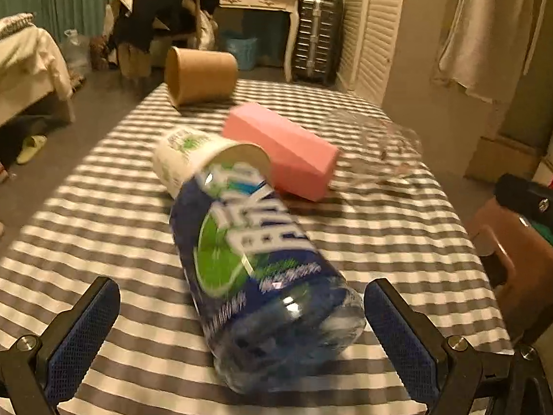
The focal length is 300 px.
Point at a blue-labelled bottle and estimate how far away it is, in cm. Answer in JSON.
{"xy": [277, 313], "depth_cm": 9.8}
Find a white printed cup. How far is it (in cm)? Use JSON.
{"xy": [183, 151], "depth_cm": 19.9}
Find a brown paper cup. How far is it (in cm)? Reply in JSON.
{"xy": [194, 75], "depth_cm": 37.0}
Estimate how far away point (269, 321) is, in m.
0.10
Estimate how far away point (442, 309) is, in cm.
16.2
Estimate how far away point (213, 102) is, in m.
0.43
